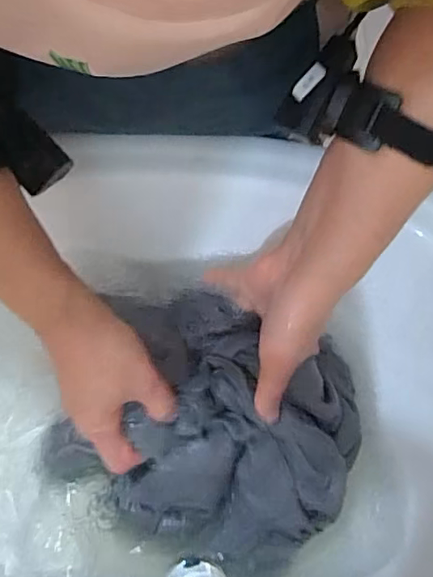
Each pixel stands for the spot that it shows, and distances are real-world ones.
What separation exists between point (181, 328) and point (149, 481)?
0.366ft

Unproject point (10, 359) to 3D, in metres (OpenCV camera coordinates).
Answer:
(-0.172, 0.057, 0.465)

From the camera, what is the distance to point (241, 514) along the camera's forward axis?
16.61 inches

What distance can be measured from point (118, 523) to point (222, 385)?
126 mm

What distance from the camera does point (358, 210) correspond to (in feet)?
1.07

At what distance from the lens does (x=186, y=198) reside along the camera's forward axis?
0.46 meters

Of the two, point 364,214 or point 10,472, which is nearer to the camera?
point 364,214

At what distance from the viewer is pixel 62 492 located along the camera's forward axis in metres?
0.45

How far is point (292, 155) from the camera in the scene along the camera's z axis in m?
0.43

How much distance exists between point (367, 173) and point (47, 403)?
31.6 centimetres

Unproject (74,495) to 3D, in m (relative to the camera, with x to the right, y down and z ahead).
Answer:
(-0.109, 0.153, 0.443)

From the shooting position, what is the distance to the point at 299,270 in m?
0.35

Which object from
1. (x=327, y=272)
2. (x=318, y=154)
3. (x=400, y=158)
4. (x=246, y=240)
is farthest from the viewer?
(x=246, y=240)

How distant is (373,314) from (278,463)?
148 mm

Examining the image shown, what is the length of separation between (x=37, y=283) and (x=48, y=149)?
0.311 ft

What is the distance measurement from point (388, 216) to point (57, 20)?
21.5 cm

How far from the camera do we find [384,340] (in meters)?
0.47

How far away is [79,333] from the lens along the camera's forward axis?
331mm

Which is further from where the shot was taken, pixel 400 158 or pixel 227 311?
pixel 227 311

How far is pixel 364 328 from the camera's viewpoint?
0.48 meters

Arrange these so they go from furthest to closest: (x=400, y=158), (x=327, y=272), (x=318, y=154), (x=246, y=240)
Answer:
(x=246, y=240), (x=318, y=154), (x=327, y=272), (x=400, y=158)

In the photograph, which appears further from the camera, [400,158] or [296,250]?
[296,250]

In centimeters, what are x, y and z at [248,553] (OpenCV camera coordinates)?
(2.2, 18.1, 42.3)
